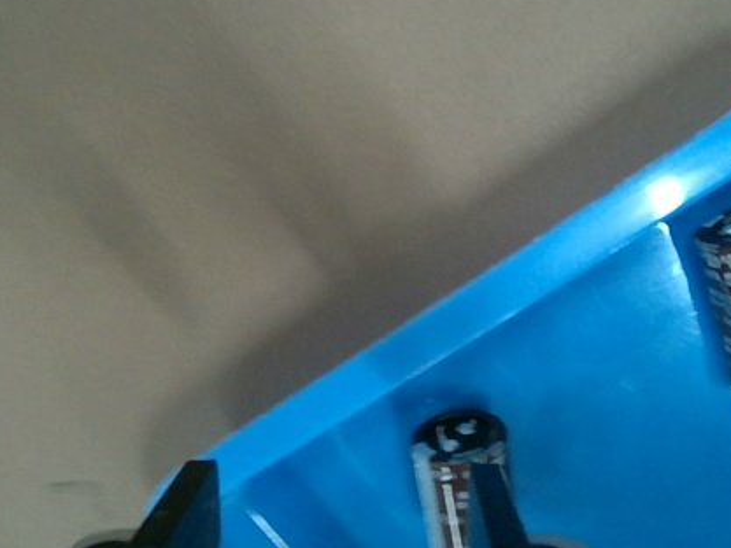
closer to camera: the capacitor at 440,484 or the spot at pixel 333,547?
It looks like the capacitor at 440,484 is nearer.
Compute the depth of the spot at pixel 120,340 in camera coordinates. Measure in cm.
23.4cm, roughly.
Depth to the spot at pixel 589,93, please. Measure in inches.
The spot at pixel 589,93 sits about 7.5in away.
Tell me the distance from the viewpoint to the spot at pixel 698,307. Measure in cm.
The spot at pixel 698,307 sits about 20.4cm away.
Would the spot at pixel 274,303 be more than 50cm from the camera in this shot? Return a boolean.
false
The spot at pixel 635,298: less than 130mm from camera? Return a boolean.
false
